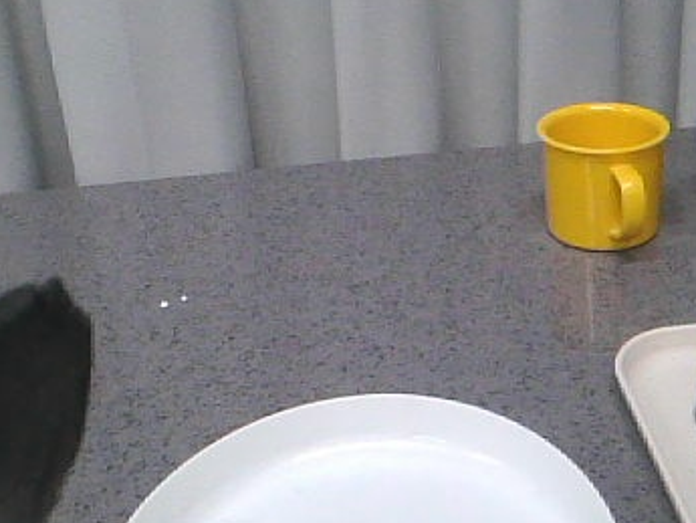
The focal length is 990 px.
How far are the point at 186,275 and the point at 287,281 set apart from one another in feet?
0.21

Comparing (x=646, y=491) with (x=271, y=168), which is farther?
(x=271, y=168)

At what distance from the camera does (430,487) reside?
1.396ft

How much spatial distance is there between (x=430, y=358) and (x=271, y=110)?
29.5 centimetres

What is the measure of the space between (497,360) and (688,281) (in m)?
0.12

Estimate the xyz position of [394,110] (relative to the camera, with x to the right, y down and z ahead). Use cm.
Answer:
(3.4, -11.1, 72.0)

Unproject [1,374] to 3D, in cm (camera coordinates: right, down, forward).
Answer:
(-3.3, 1.0, 9.9)

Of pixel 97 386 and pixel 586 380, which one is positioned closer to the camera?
pixel 586 380

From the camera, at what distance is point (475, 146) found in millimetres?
744

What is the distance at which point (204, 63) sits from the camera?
696mm

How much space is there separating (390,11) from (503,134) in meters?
0.13

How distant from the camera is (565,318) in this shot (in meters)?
0.52

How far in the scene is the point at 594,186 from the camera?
1.817ft

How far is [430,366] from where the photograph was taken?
1.641 feet

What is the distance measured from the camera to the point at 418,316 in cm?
53.9

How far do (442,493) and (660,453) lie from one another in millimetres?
91

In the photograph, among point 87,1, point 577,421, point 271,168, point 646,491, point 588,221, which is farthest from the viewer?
point 271,168

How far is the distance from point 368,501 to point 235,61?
382mm

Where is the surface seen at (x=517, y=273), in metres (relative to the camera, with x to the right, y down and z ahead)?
(0.097, 0.007, 0.568)

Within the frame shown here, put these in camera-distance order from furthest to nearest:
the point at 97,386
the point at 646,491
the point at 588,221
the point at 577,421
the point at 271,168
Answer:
the point at 271,168 → the point at 588,221 → the point at 97,386 → the point at 577,421 → the point at 646,491

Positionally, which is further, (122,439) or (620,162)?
(620,162)

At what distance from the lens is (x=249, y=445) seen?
438 millimetres

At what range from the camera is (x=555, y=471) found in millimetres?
403
